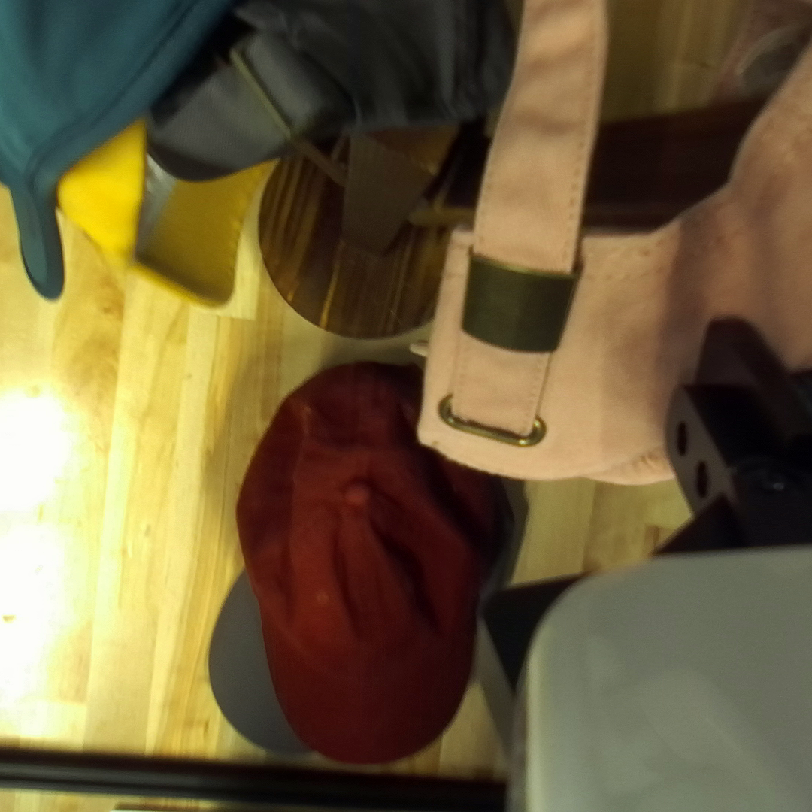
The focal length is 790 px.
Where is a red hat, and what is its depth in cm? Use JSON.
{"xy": [366, 517], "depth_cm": 46.7}
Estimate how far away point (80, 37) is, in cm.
19.1
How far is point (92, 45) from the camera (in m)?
0.192
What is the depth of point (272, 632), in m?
0.523
